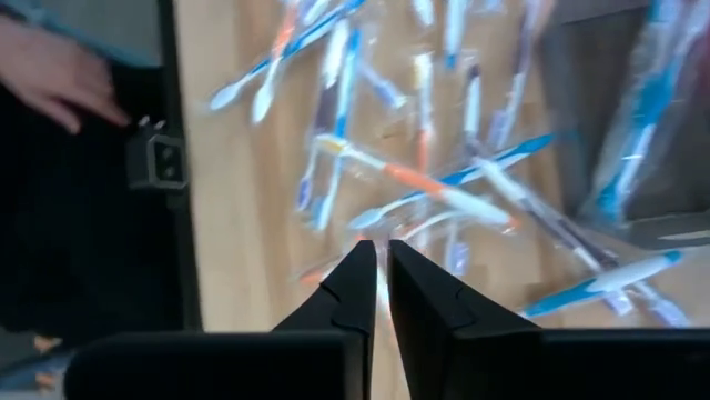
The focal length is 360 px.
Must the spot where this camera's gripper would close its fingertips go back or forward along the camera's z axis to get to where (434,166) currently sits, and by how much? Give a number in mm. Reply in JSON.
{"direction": "forward", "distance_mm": 208}

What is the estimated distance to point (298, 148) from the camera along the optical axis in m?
0.341

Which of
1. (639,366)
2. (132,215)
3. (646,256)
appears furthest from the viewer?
(132,215)

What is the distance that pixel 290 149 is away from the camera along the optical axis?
343 millimetres

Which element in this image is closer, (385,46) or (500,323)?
(500,323)

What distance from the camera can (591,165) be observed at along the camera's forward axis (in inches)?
11.50

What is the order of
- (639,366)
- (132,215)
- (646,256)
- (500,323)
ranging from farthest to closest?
(132,215)
(646,256)
(500,323)
(639,366)

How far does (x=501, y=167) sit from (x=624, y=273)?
0.122 metres

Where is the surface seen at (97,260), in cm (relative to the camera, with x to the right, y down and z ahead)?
(-31.6, 7.9, 44.2)

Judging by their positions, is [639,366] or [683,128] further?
[683,128]

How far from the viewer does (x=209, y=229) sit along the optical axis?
0.355 metres

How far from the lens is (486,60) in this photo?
0.313 metres

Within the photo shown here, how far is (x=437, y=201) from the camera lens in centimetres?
31.1

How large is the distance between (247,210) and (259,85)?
0.121 m

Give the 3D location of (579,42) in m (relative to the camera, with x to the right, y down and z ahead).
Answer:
(0.192, -0.130, 0.303)

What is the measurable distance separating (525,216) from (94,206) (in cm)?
48.5

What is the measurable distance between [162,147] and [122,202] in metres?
0.164

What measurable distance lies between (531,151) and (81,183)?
0.512 m

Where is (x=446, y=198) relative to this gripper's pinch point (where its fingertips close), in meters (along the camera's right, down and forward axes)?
(0.066, -0.017, 0.187)

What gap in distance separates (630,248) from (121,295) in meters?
0.531

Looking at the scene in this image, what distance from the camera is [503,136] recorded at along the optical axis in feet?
1.000

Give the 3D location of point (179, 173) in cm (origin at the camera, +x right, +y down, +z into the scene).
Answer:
(-16.5, -2.2, 34.1)

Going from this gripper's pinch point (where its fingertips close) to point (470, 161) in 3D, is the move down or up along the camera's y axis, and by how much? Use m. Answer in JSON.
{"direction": "up", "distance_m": 0.047}

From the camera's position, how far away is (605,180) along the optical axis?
0.270 metres

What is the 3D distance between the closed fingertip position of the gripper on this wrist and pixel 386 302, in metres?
0.227

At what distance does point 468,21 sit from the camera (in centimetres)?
31.4

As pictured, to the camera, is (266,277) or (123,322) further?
(123,322)
